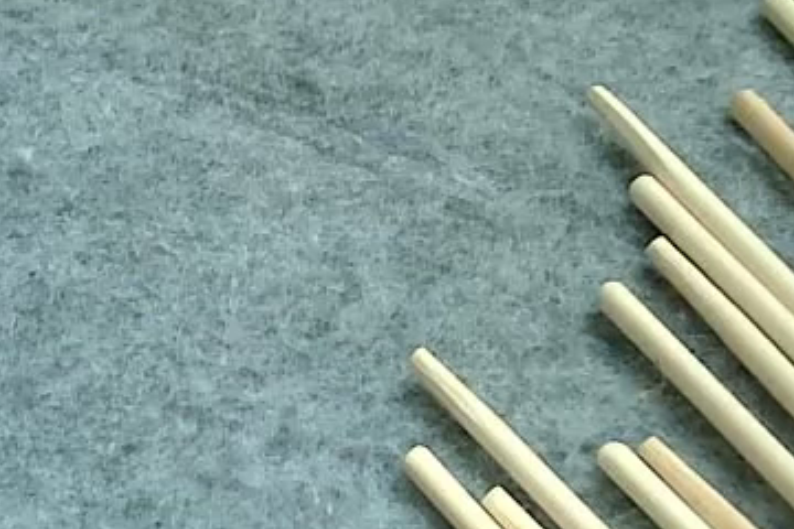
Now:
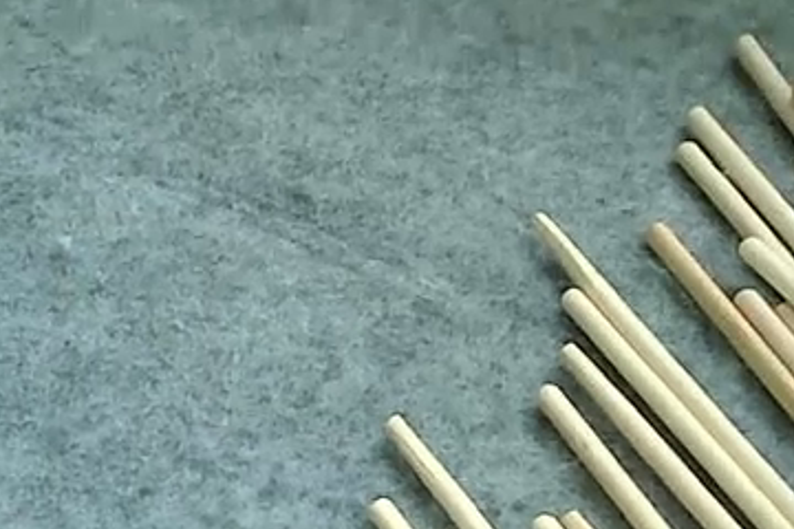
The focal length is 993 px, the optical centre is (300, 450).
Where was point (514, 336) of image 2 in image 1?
[573, 238]
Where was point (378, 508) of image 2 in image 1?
[413, 458]
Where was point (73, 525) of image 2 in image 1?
[45, 493]
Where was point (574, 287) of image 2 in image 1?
[644, 174]
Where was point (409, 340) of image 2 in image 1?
[443, 250]
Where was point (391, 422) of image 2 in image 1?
[417, 356]
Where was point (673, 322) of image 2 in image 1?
[770, 212]
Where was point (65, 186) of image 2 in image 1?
[24, 88]
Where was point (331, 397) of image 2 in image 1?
[351, 325]
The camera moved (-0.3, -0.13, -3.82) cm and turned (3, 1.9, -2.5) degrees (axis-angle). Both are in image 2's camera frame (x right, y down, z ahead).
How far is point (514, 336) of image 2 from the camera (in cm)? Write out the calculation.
Same point in image 1: (573, 238)
Lens distortion: small
Without the rotation = (573, 238) rotated by (-3, -1.9, 2.5) degrees = (543, 305)
Shift in y = 305 - 336 = -31 px
Pixels from centre = 305 - 450 = -145 px
Depth = (focal length × move down - pixels from centre × move ahead) / shift = (993 × (-0.13) - (-145) × (-3.82)) / (-31) = (-129.09 - 553.9) / (-31) = -682.99 / (-31) = 22.0 cm
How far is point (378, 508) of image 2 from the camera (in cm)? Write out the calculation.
Same point in image 1: (413, 458)
Lens distortion: small
Without the rotation = (413, 458) rotated by (-3, -1.9, 2.5) degrees = (378, 514)
Shift in y = 514 - 508 = 6 px, too small to triangulate
Estimated depth ≈ 20.6 cm
